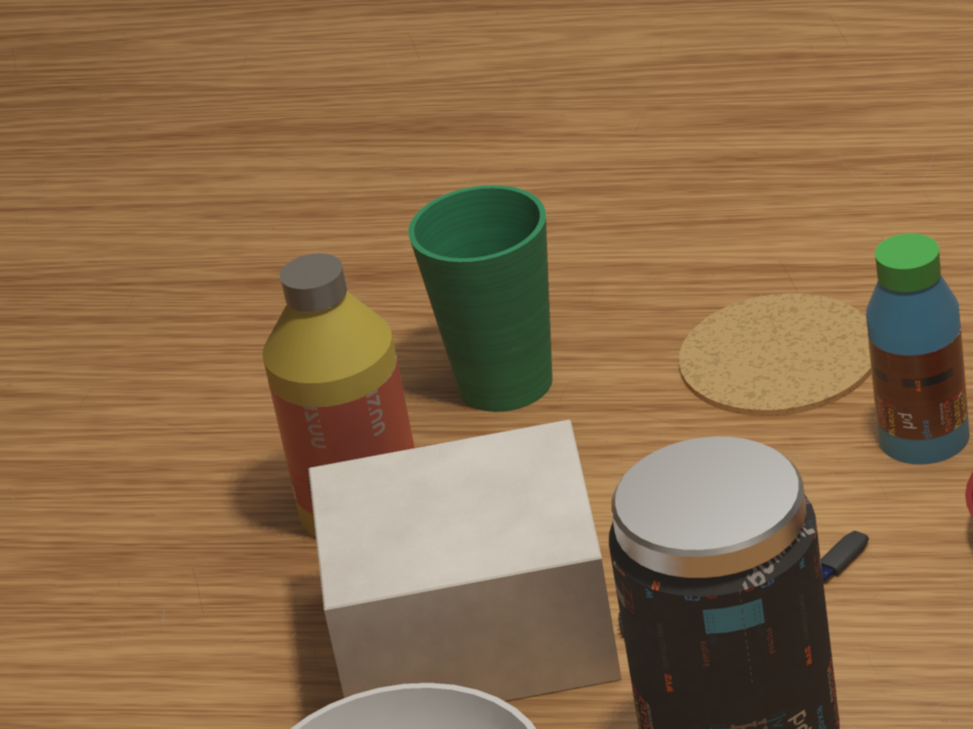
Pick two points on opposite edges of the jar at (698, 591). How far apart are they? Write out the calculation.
Physical size: about 8.6 cm
Endpoints: (618, 601), (822, 577)
Size in the image = sqrt((822 - 618)^2 + (601 - 577)^2) = 205 px
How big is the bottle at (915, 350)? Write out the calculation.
Physical size: about 11.5 cm
Endpoints: (905, 233), (925, 463)
Size in the image = sqrt((925 - 905)^2 + (463 - 233)^2) = 231 px
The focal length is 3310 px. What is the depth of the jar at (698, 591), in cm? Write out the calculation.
Depth = focal length * physical size / size in the image = 3310 * 8.6 / 205 = 138.9 cm
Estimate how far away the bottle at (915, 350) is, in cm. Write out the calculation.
Depth = focal length * physical size / size in the image = 3310 * 11.5 / 231 = 164.8 cm
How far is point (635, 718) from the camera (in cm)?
147.6
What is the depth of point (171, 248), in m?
1.86
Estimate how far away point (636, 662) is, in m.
1.40
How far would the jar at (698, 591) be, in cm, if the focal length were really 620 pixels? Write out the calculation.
Depth = focal length * physical size / size in the image = 620 * 8.6 / 205 = 26.0 cm
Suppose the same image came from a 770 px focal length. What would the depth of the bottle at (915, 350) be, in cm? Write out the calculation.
Depth = focal length * physical size / size in the image = 770 * 11.5 / 231 = 38.3 cm
